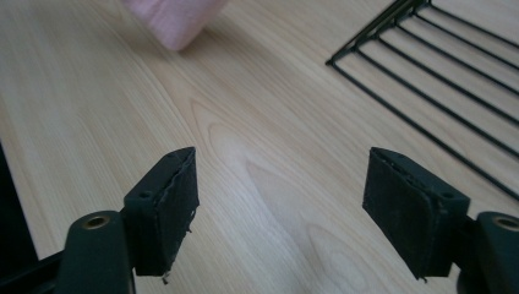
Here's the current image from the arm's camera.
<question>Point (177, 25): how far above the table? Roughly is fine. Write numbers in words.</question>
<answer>Three centimetres.</answer>
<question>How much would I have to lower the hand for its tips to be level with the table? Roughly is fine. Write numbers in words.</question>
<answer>Six centimetres.</answer>
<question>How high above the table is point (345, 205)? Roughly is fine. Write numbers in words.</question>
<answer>Zero centimetres.</answer>
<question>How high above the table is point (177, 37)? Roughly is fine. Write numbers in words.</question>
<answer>Two centimetres.</answer>
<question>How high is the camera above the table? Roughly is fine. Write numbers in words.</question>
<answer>Sixteen centimetres.</answer>
